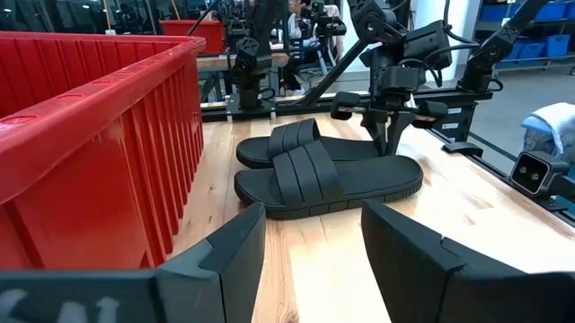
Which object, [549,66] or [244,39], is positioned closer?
[244,39]

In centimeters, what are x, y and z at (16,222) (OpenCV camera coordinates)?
(-9.1, 1.9, 9.5)

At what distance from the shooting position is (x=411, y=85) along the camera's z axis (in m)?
0.45

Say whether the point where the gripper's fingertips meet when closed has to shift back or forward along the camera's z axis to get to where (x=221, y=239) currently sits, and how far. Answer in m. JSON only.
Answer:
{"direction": "back", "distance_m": 0.036}

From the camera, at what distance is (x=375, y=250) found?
93mm

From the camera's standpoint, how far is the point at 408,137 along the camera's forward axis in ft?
1.92

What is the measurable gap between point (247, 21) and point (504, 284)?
705mm

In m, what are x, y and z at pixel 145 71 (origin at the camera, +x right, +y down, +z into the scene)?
(-0.101, -0.065, 0.202)

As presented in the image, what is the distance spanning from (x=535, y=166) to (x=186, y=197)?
0.46 meters

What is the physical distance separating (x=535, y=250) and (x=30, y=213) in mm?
409

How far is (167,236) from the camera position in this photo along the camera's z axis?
299 millimetres

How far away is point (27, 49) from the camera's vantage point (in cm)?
47.1

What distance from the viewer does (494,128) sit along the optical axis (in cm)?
261.9

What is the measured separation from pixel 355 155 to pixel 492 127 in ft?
9.23

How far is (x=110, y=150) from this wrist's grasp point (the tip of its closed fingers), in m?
0.12

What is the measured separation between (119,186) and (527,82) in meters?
5.20

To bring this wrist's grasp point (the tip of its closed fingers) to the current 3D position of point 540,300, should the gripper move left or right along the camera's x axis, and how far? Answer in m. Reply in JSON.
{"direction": "right", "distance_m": 0.024}

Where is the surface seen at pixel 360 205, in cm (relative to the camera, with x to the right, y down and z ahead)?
(9.2, 5.3, 37.8)

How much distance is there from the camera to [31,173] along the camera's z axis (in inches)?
3.53

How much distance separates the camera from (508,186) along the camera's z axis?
40.9 centimetres

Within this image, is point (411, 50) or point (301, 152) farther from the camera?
point (411, 50)

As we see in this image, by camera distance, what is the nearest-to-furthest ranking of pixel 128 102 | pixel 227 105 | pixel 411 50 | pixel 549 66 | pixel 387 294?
pixel 387 294 → pixel 128 102 → pixel 411 50 → pixel 227 105 → pixel 549 66

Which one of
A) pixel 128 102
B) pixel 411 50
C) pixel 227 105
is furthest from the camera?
pixel 227 105

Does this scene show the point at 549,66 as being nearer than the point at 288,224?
No

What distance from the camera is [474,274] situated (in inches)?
2.22

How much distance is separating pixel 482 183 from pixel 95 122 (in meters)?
0.47

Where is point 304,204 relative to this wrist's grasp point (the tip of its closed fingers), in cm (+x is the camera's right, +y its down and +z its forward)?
(0.7, 3.0, 24.8)
